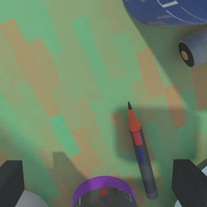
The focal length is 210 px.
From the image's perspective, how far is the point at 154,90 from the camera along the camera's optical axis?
0.169 m

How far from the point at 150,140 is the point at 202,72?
0.069 meters

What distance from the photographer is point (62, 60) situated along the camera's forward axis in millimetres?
154

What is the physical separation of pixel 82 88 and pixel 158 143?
83 millimetres

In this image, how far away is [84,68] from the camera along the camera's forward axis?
0.157 m

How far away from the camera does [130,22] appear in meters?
0.150

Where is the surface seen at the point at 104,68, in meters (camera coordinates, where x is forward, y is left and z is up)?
(0.159, 0.000, 0.026)

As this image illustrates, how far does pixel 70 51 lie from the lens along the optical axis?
152mm

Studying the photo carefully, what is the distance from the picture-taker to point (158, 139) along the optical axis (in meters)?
0.184

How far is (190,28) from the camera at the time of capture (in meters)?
0.156

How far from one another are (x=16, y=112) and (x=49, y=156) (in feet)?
0.155

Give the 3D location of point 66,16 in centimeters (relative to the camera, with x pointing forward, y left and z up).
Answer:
(14.4, 2.6, 6.0)

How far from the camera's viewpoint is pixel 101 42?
15.3cm

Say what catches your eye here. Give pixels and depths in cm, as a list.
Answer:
- pen [142, 155]: 17.5 cm
